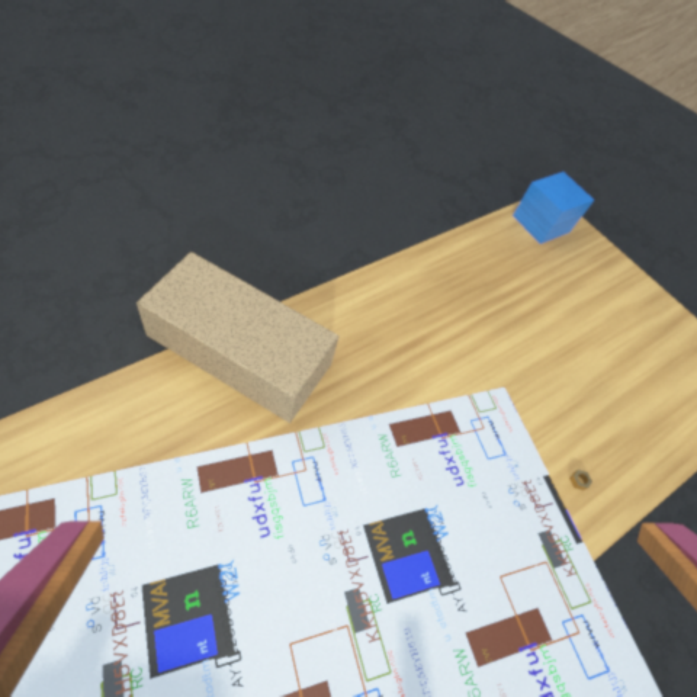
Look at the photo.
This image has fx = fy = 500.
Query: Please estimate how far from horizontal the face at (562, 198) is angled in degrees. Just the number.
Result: 1
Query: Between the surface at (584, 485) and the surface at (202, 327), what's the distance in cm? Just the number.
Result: 23
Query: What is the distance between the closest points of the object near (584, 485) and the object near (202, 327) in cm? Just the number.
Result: 15
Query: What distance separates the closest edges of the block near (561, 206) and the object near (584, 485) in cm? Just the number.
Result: 18
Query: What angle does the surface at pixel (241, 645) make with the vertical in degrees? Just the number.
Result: 90
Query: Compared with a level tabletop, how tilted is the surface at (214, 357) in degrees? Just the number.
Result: 89
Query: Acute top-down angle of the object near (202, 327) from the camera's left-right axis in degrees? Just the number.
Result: 29
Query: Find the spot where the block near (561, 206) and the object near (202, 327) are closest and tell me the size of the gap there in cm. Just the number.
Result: 20
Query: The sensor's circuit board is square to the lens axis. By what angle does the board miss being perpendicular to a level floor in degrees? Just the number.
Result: 57
